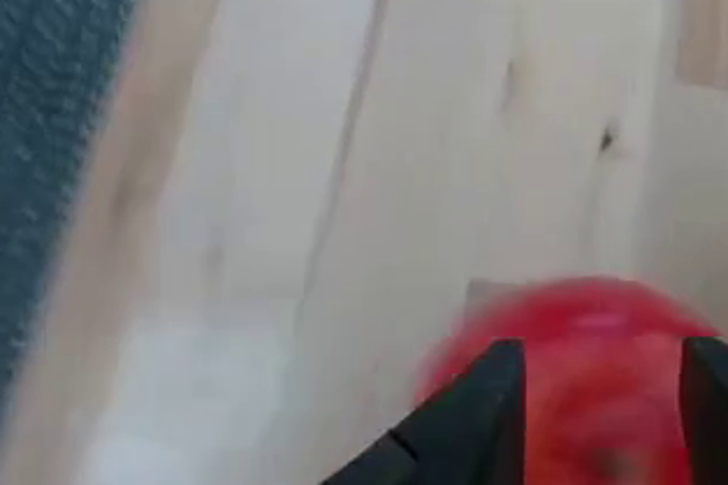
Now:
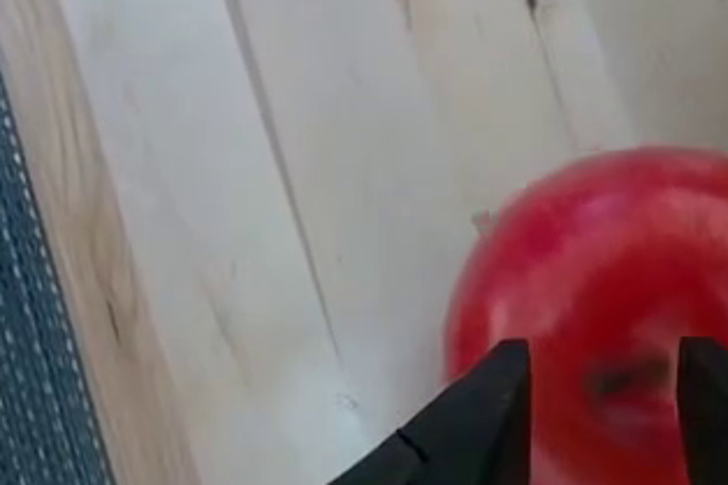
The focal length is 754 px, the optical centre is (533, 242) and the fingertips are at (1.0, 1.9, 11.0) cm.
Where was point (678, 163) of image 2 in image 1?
[676, 327]
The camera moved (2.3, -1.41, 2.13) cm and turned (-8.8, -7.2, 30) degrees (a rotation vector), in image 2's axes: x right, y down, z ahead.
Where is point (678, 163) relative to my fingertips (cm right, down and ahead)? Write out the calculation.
In image 1: (676, 327)
Lens distortion: small
With the camera's turn undone = (676, 327) rotated by (8.8, 7.2, -30) degrees = (768, 106)
Disparity in x = 768 - 678 = 90 px
Pixels from centre = 768 - 533 = 235 px
Depth = (focal length × move right - pixels from centre × move ahead) / disparity = (754 × 2.3 - 235 × 2.13) / 90 = (1734.2 - 500.55) / 90 = 1233.65 / 90 = 13.7 cm
Right of the camera = (x - centre x) × depth / focal length = (678 - 533) × 13.7 / 754 = 2.6 cm
Down from the camera = (y - centre y) × depth / focal length = (163 - 242) × 13.7 / 754 = -1.4 cm
From the fingertips = (right, down, depth) - fingertips = (2.6, -1.4, 13.7) - (1.0, 1.9, 11.0) = (1.6, -3.3, 2.7) cm
Is that point where the fingertips would close? no
